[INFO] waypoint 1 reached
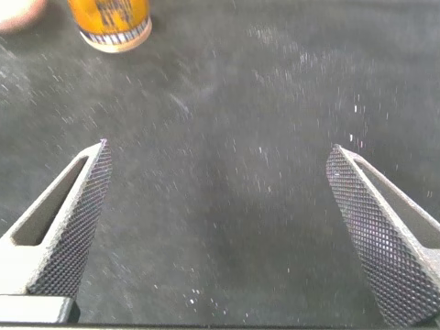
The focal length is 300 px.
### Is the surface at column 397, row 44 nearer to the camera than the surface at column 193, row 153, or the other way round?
The surface at column 193, row 153

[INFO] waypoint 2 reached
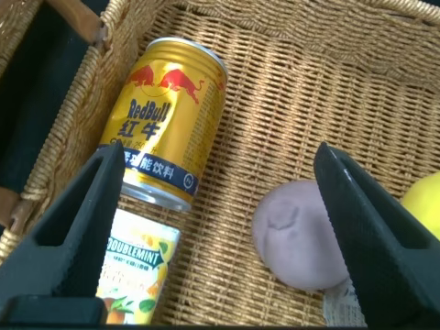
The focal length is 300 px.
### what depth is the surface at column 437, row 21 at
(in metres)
About 0.211 meters

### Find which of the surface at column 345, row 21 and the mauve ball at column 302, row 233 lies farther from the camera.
The surface at column 345, row 21

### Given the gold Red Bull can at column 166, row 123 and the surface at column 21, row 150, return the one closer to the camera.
The gold Red Bull can at column 166, row 123

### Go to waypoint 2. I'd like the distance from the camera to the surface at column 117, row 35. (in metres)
About 0.178 meters

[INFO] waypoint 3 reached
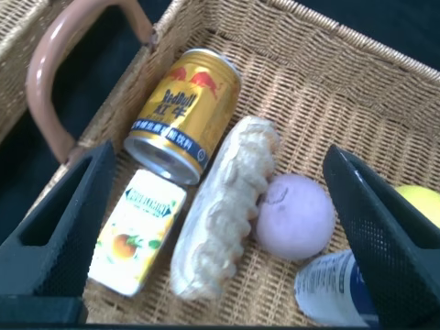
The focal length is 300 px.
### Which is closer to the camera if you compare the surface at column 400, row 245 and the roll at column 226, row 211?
The surface at column 400, row 245

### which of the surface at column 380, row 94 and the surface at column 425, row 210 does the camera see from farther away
The surface at column 380, row 94

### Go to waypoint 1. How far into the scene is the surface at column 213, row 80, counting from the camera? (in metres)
About 0.247 meters

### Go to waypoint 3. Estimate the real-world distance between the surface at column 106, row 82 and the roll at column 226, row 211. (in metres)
About 0.179 meters

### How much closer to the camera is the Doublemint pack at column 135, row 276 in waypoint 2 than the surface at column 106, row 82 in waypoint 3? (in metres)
0.123 meters

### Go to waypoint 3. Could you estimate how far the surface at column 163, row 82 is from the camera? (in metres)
About 0.228 meters

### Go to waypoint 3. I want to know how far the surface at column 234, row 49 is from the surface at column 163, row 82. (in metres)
About 0.114 meters

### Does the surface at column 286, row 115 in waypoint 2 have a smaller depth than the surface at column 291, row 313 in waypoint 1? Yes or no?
No

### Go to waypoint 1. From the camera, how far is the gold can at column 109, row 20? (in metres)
About 0.229 meters

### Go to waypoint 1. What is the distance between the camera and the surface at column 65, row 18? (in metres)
About 0.264 meters

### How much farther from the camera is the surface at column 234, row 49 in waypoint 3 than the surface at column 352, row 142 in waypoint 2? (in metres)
0.064 meters

